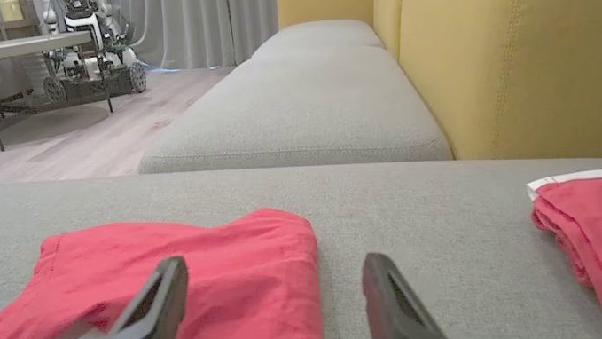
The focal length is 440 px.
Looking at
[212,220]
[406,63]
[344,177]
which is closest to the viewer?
[212,220]

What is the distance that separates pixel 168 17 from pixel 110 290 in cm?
383.8

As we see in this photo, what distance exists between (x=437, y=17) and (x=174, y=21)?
3216 mm

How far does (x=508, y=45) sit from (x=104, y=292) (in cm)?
59.3

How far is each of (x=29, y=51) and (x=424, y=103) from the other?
1.980m

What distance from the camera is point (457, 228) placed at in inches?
14.68

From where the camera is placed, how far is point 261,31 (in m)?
3.694

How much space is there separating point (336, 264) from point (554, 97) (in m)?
0.460

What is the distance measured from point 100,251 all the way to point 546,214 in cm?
32.6

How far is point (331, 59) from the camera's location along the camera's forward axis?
128.3 cm

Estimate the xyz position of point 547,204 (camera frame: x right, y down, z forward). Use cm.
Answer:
(17.9, 2.6, 33.3)

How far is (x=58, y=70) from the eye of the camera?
2.848 metres

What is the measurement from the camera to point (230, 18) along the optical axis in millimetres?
3674

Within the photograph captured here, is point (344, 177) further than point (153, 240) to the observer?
Yes

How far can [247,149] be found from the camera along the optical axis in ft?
2.467

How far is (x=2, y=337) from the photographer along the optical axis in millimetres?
231

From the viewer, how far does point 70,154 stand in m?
1.891

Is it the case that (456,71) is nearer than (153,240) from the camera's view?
No

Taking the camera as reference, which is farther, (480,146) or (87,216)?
(480,146)

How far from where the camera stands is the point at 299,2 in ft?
9.020

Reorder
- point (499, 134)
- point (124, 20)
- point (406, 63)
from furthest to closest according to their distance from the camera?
point (124, 20)
point (406, 63)
point (499, 134)

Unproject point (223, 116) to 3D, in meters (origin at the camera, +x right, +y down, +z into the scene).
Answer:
(-0.150, -0.102, 0.850)

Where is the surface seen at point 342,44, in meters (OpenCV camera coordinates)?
(0.149, -0.451, 1.640)
